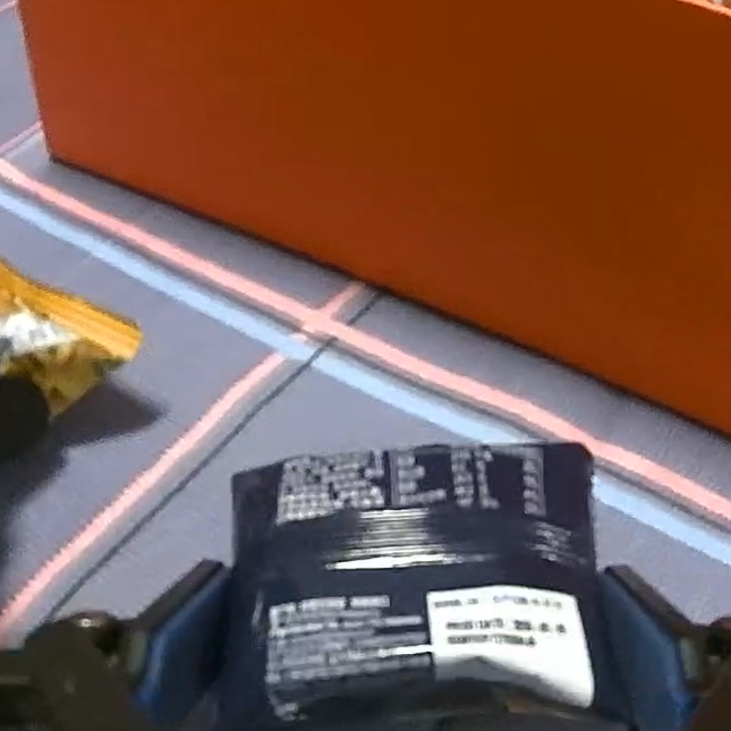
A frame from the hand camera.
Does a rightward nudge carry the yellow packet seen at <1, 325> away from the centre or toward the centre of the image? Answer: toward the centre
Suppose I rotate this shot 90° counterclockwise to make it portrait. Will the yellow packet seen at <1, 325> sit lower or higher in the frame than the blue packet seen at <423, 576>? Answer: lower
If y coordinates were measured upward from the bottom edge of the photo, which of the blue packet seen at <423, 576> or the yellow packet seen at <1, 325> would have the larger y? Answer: the yellow packet
